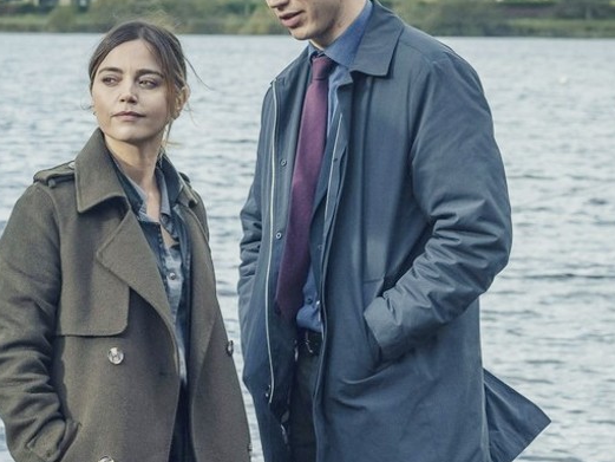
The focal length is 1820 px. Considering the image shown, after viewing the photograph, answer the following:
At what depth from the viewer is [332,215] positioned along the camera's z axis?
441 cm

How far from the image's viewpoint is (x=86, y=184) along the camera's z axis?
4249mm

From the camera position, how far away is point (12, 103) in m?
68.4

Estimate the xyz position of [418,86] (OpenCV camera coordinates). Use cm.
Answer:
(27, -35, 440)

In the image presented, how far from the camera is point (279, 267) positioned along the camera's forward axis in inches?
177

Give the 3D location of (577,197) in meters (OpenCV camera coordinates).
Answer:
(4.80, -0.59, 32.50)

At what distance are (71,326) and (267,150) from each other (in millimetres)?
796

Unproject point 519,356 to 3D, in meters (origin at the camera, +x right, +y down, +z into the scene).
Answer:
(1.78, 1.05, 15.30)

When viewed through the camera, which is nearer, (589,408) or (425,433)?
(425,433)

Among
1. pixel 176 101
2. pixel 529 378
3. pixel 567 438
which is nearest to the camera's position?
pixel 176 101

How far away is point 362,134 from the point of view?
14.6 ft

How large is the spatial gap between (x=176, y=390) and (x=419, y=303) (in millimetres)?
609

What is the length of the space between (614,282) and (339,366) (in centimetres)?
1656

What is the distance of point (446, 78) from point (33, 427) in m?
1.28

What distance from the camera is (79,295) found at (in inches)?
165

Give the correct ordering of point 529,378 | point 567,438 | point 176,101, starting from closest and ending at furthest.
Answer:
point 176,101
point 567,438
point 529,378

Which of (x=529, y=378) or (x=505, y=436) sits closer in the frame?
(x=505, y=436)

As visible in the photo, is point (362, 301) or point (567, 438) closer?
point (362, 301)

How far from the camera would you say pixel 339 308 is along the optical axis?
4.44 meters

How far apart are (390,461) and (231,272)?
16.1m

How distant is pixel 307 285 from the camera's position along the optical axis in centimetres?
450

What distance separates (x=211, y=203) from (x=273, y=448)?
25448 mm

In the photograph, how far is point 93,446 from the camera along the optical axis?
415 cm
